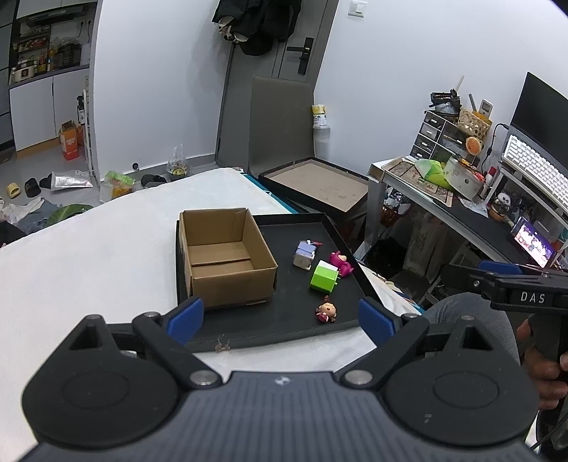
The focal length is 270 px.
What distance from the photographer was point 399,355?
2.66 inches

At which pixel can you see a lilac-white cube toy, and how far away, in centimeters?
(305, 254), 60.2 centimeters

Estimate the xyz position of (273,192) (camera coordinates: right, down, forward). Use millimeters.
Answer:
(-27, -160, 940)

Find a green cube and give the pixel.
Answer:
[323, 277]

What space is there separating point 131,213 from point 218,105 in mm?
1382

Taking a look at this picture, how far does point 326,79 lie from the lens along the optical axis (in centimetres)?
111.5

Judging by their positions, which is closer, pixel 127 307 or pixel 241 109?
pixel 127 307

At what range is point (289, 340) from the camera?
1.527 ft

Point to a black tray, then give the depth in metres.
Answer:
[284, 327], 0.488 metres

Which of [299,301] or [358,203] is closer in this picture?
[299,301]

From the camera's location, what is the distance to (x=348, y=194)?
1020mm

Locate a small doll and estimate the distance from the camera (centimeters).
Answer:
[326, 313], 50.6 centimeters

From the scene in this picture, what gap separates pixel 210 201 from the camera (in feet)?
2.541

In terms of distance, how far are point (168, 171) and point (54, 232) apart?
3.995ft

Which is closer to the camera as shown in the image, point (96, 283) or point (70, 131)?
point (96, 283)

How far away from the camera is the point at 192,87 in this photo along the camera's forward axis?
4.892 ft

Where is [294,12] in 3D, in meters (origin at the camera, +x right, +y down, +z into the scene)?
(0.073, -1.214, 1.043)

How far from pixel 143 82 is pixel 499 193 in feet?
5.956

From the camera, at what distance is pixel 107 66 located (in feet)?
3.329

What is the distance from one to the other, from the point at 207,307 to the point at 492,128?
102.6 cm

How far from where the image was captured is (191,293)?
433mm

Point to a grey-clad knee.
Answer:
(461,313)
